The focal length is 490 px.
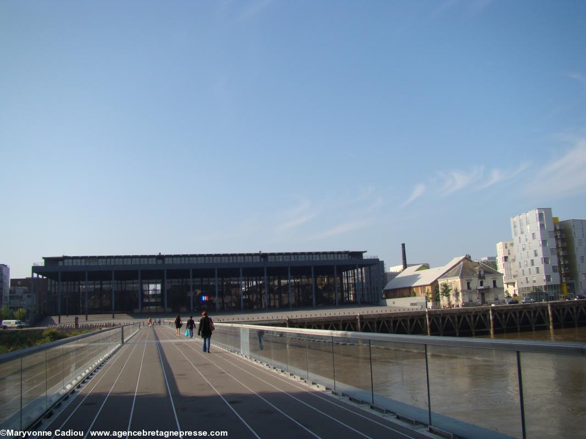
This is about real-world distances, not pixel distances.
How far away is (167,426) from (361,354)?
11.2 ft

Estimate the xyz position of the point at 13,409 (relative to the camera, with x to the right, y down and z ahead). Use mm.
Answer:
(-3820, 2593, 6742)

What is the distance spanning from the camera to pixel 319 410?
8.31 metres

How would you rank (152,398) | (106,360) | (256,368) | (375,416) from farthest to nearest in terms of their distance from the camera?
(106,360), (256,368), (152,398), (375,416)

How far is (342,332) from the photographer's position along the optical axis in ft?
31.8

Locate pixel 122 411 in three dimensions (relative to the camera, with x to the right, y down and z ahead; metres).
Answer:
(-3.00, 3.37, 8.66)

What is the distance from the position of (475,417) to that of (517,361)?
1031 mm

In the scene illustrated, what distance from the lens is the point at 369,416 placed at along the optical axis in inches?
307

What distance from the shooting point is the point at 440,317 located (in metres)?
64.4

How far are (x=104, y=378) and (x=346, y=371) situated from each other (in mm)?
7075

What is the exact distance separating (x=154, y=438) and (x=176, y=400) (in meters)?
2.70

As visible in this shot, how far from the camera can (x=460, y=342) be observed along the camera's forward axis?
6.34m

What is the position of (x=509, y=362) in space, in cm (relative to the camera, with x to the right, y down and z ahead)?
(247, 163, 562)

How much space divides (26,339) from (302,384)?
42216mm

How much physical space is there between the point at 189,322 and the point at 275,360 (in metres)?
17.4

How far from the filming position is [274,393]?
10.0 metres

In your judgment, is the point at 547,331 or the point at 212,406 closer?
the point at 212,406

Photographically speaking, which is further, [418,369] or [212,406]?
[212,406]

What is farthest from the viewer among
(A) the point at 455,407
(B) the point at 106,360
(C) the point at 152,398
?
(B) the point at 106,360

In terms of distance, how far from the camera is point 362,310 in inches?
3051

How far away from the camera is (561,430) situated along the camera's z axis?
494 cm

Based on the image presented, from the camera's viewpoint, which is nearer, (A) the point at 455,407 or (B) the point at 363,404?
(A) the point at 455,407

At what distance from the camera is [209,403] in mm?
9086
